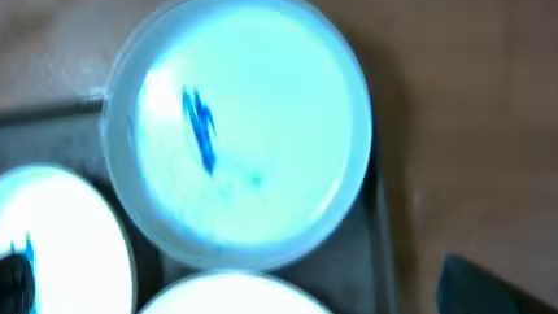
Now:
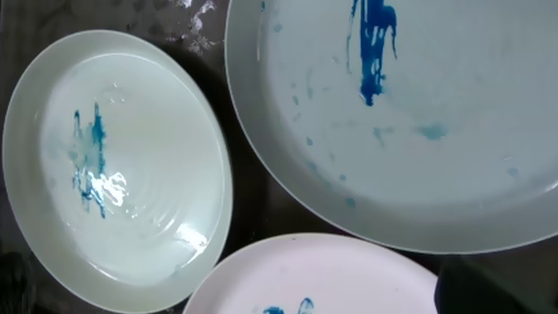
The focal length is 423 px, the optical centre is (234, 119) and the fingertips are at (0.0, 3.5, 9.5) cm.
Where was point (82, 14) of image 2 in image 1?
[13, 164]
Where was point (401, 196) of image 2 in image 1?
[251, 234]
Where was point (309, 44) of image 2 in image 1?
[164, 142]
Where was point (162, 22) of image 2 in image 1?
[71, 156]
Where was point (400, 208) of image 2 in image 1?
[251, 241]
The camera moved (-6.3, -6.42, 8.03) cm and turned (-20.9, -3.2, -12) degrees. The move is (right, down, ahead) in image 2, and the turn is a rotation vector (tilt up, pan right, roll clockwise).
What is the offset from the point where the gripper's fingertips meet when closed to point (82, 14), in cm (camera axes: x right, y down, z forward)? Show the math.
Match in image 1: (13, 164)
Lens distortion: small
Corrected for the turn = (13, 164) rotated by (20.9, 3.2, 12) degrees = (44, -37)
Parallax in y = -37 - 14 = -51 px
Pixels from centre = -37 - 119 = -156 px
Depth = (focal length * move down - pixels from centre * move ahead) / parallax = (423 * (-6.42) - (-156) * 8.03) / (-51) = (-2715.66 - (-1252.68)) / (-51) = -1462.98 / (-51) = 28.7 cm
Right of the camera ~ -10.5 cm
Down from the camera ~ -7.2 cm
Offset = (right, down, depth) - fingertips = (-10.5, -7.2, 28.7) - (0.0, 3.5, 9.5) = (-10.5, -10.7, 19.2) cm
Is that point where the fingertips would close? no
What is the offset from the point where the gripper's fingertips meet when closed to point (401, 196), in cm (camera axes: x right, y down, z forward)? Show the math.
Match in image 1: (251, 234)
Lens distortion: small
Corrected for the turn = (251, 234) rotated by (20.9, 3.2, 12) degrees = (266, 81)
Parallax in x = 266 - 401 = -135 px
Pixels from centre = 266 - 234 = 32 px
Depth = (focal length * move right - pixels from centre * move ahead) / parallax = (423 * (-6.3) - 32 * 8.03) / (-135) = (-2664.9 - 256.96) / (-135) = -2921.86 / (-135) = 21.6 cm
Right of the camera = (x - centre x) * depth / focal length = (401 - 234) * 21.6 / 423 = 8.5 cm
Down from the camera = (y - centre y) * depth / focal length = (196 - 119) * 21.6 / 423 = 3.9 cm
Offset = (right, down, depth) - fingertips = (8.5, 3.9, 21.6) - (0.0, 3.5, 9.5) = (8.5, 0.4, 12.1) cm
Is that point where the fingertips would close? no
